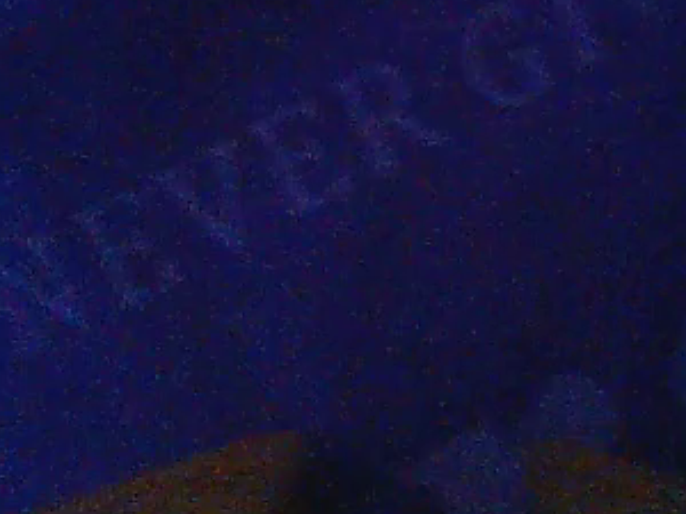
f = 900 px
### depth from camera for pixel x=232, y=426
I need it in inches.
4.1 inches

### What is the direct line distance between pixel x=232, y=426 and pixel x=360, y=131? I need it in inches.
1.4 inches

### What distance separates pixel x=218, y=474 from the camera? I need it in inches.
3.3 inches

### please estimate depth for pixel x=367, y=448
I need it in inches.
3.9 inches

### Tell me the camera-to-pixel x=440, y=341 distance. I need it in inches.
3.9 inches

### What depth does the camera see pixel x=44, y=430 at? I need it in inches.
4.2 inches

